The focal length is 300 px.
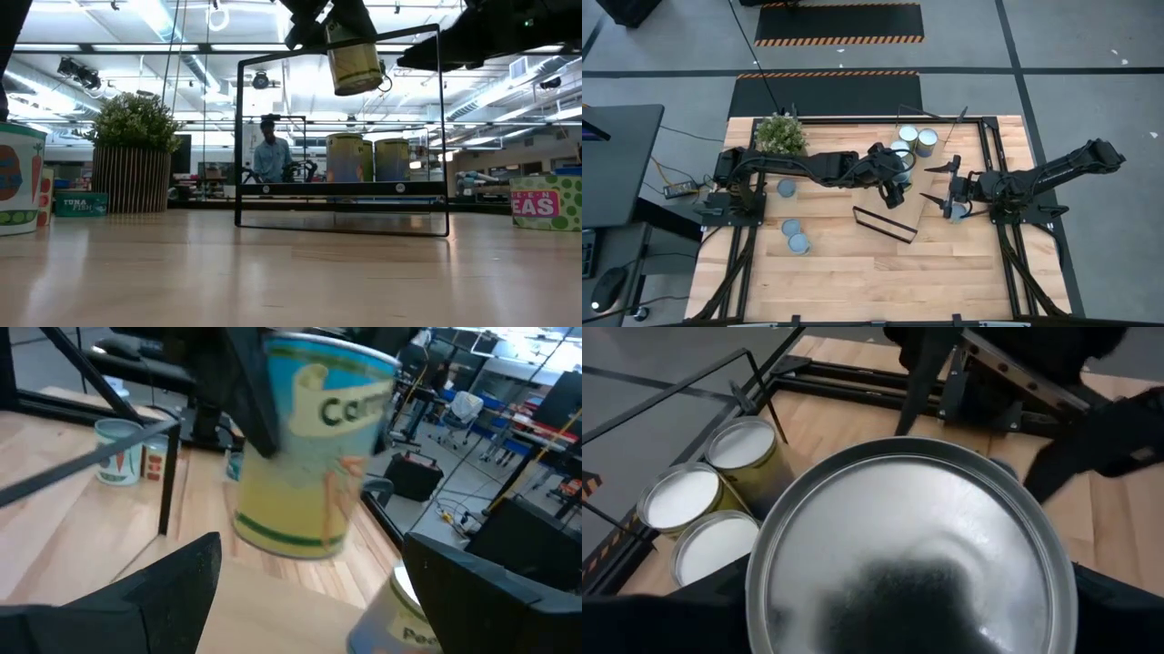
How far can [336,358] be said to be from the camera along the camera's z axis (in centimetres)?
11.9

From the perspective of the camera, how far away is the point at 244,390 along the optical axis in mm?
133

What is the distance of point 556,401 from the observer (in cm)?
224.6

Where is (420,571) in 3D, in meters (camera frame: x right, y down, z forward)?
(0.043, 0.026, 0.096)

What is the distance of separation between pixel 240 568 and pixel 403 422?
14.338 feet

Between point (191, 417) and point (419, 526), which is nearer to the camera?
point (191, 417)

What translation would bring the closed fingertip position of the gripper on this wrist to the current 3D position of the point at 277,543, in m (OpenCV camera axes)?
(-0.016, 0.008, 0.045)

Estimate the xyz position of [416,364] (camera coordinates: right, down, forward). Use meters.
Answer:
(1.649, -1.658, 3.788)

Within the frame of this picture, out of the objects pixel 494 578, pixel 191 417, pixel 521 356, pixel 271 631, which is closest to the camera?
pixel 494 578

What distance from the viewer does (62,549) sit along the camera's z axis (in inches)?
12.78

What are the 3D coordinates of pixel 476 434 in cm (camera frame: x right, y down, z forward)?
(278.4, -85.8, 432.0)

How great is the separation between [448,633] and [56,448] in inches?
23.54

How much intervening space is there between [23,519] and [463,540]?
2809 millimetres

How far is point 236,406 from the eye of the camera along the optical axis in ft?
0.45

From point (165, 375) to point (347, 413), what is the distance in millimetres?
877

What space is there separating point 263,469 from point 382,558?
16.24 inches

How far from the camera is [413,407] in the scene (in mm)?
4100

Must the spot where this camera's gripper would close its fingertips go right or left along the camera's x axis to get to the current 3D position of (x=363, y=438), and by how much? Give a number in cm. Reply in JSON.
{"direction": "right", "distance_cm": 2.5}

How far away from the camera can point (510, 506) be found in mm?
2041

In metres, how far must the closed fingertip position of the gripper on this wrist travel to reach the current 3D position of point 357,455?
0.06

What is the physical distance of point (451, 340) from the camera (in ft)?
13.13

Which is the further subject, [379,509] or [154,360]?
[154,360]

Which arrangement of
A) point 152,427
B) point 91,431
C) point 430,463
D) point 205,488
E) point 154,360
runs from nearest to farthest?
point 152,427
point 205,488
point 91,431
point 154,360
point 430,463

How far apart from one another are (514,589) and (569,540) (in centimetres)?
228.9

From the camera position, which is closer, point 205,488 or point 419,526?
point 205,488

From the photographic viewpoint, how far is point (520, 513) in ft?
6.44

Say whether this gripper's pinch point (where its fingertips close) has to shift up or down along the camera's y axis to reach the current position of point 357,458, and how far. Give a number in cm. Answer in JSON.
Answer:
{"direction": "up", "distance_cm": 3.5}
